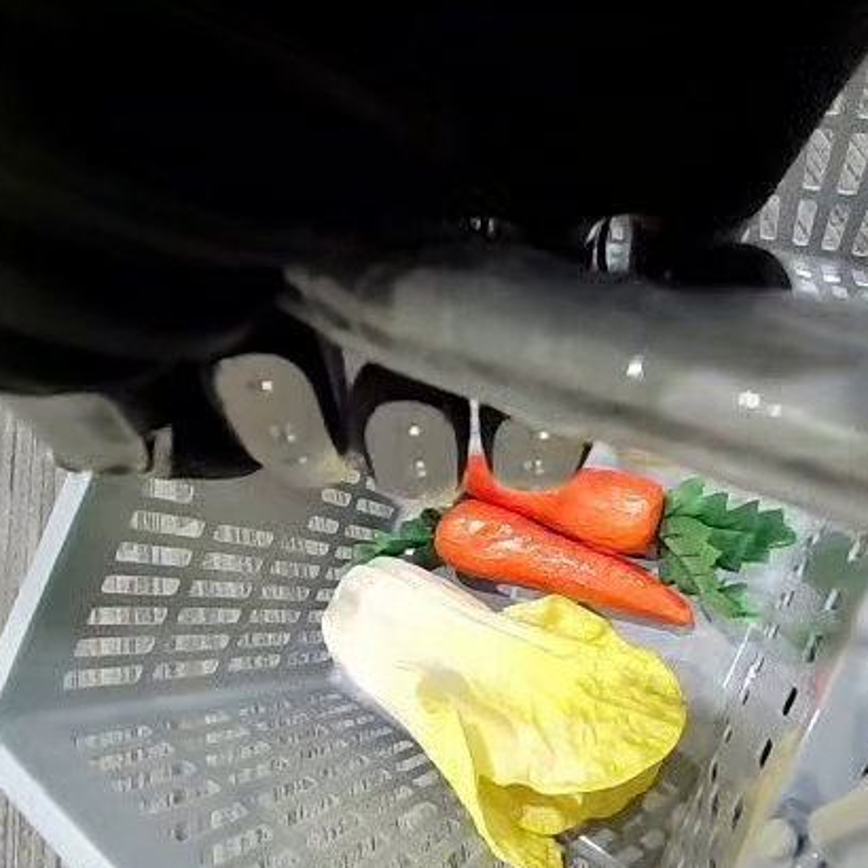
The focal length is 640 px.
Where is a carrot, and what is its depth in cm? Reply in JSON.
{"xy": [604, 576], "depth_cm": 33.1}
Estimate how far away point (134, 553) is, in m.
0.27
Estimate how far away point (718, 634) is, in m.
0.30
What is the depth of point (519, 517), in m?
0.36
